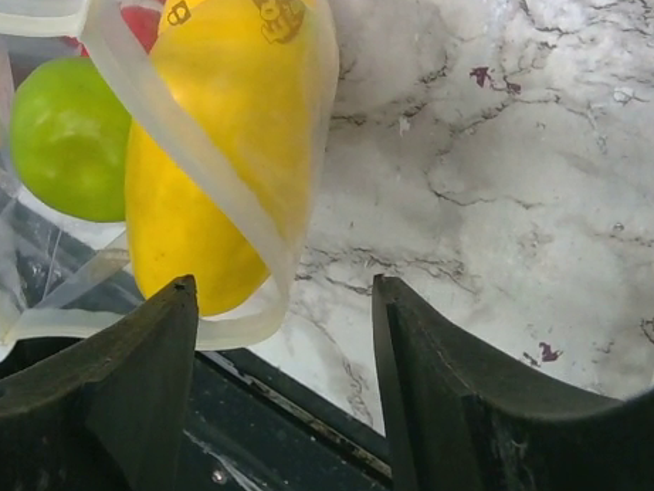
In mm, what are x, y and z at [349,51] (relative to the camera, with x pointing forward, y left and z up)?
(297, -12, 105)

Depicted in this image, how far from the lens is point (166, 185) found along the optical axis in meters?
0.17

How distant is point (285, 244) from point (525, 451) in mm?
143

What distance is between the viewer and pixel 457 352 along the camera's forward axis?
9.2 centimetres

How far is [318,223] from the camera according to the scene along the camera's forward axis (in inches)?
13.00

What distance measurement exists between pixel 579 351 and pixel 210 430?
10.70 inches

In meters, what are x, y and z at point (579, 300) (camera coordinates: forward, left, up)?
(0.258, -0.115, -0.025)

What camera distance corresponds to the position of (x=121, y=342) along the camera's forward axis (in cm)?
9.6

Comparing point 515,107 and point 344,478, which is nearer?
point 515,107

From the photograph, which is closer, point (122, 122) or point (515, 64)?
point (122, 122)

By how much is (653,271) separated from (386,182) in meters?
0.13

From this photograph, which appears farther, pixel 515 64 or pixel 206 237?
pixel 515 64

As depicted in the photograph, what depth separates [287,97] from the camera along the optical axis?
0.17 meters

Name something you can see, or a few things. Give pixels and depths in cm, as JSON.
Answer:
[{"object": "green fruit", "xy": [67, 136], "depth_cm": 20.4}, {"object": "zipper", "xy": [7, 20], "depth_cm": 11.4}, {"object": "long yellow fruit", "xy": [220, 117], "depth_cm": 15.5}]

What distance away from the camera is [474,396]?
2.80 inches

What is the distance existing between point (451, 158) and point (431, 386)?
210 mm

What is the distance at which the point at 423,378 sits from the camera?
8.9 cm

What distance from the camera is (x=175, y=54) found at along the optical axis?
0.532ft
